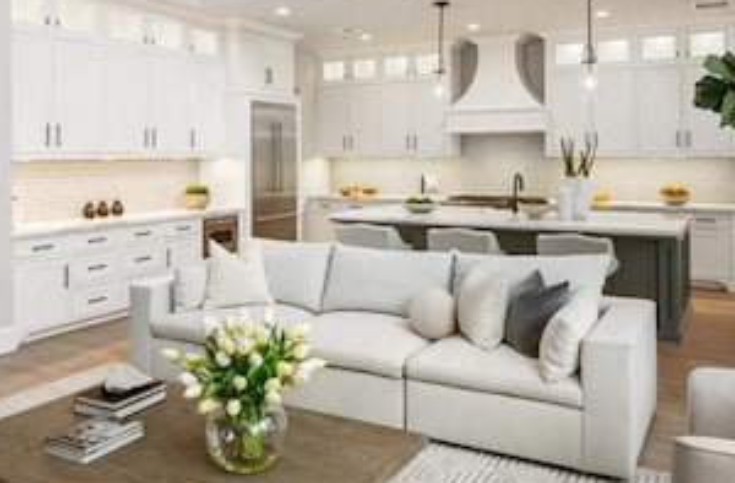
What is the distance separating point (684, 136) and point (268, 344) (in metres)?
6.45

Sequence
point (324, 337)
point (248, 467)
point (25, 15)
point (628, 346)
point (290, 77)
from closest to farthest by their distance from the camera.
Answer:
point (248, 467) < point (628, 346) < point (324, 337) < point (25, 15) < point (290, 77)

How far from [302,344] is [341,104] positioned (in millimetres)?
7237

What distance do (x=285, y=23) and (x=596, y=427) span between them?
583 centimetres

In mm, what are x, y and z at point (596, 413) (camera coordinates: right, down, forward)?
(988, 725, 3217)

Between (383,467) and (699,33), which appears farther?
(699,33)

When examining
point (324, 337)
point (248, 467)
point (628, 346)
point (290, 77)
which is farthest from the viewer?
point (290, 77)

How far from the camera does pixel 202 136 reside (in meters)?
7.36

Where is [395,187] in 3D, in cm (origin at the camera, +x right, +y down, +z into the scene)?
(36, -76, 945)

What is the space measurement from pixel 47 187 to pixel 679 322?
542 centimetres

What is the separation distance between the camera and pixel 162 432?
9.01ft

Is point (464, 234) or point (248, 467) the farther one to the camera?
point (464, 234)

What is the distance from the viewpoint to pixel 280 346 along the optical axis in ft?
7.87

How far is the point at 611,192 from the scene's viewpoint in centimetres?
820

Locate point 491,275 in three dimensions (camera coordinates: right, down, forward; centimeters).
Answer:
(64, 16, 375)

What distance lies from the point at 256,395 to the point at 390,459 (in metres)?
0.54

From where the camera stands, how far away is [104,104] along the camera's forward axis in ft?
20.1

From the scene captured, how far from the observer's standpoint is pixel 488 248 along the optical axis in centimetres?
538

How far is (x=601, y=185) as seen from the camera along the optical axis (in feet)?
27.1

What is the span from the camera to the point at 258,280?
4.46 meters

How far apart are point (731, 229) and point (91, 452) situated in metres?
6.66

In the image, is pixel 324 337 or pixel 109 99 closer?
pixel 324 337

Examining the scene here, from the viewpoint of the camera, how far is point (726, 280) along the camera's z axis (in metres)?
7.26
